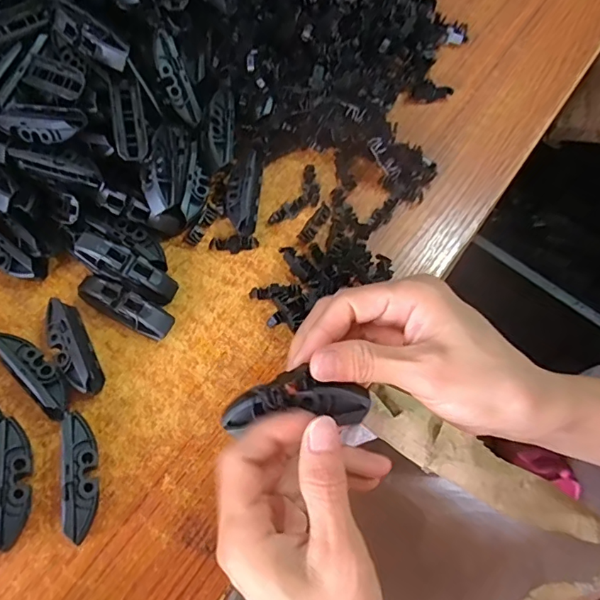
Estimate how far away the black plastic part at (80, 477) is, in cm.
28.6
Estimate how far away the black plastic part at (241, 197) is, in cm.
36.3
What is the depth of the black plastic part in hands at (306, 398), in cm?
23.5
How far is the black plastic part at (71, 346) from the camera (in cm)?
32.0
